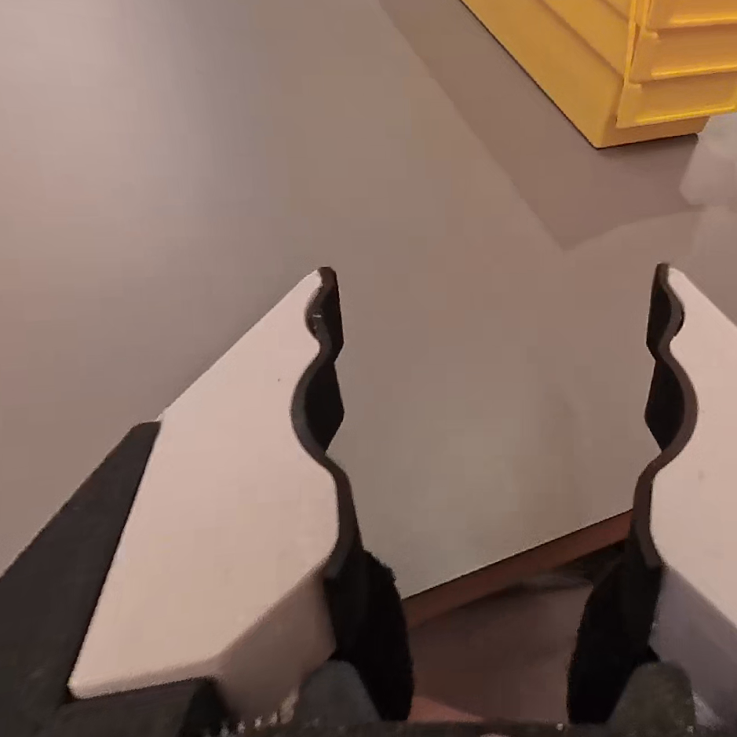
How far is the grey tabletop at [76, 115] from me, looking through this camera?
A: 35.0 centimetres
B: 52.7 centimetres
A

Guess how far the spot at [488, 497] is from the lens.
A: 11.1 centimetres
B: 21.5 centimetres
B

how much further is the spot at [702, 144] than the spot at [421, 271] from the cam
A: 6.5 centimetres
B: 13.9 centimetres
A

Which object, the spot at [42, 413] or the spot at [97, 578], has more distance to the camera?
A: the spot at [42, 413]
B: the spot at [97, 578]
A

What's the straight distance from the grey tabletop at [76, 115] over to the spot at [702, 144]?
A: 23.3 centimetres
B: 34.3 centimetres
B

Estimate how far from the lens the spot at [334, 31] is.
A: 67.5 centimetres
B: 41.7 centimetres
C: 25.8 centimetres
B

distance camera the spot at [423, 201]
A: 67.6 centimetres
B: 31.2 centimetres
B

I need the actual distance from the spot at [421, 271] to the spot at [334, 31], not the on-screen one.
A: 22.8 centimetres
B: 11.1 centimetres
A

